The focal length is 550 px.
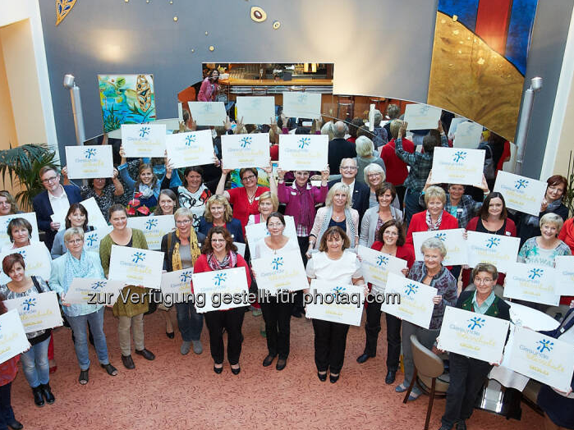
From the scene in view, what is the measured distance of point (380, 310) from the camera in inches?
218

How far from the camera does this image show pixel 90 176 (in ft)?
21.1

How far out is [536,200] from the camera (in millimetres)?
5984

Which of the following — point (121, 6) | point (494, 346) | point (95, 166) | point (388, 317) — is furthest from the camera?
point (121, 6)

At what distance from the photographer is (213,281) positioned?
4.92 metres

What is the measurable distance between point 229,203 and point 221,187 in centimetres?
77

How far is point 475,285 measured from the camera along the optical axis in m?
4.49

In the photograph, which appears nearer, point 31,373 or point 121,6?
point 31,373

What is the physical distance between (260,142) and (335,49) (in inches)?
129

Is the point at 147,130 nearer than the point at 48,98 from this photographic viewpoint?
Yes

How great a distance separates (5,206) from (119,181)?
1.37m

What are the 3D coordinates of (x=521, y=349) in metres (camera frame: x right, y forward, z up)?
(1.74, 4.22, -1.01)

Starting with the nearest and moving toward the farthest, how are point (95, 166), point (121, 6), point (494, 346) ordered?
1. point (494, 346)
2. point (95, 166)
3. point (121, 6)

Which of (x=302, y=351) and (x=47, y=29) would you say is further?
(x=47, y=29)

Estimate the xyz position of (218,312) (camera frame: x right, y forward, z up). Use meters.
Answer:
(-0.67, 5.26, -0.94)

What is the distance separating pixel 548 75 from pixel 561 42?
0.49 meters

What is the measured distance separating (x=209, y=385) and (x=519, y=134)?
17.8 feet

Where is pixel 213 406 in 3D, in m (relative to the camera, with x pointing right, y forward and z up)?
(-0.70, 5.10, -1.80)

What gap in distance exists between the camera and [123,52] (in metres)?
8.91

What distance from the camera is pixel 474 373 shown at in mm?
4629

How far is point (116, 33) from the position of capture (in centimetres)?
882

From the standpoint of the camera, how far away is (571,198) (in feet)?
23.1

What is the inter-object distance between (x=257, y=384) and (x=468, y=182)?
122 inches
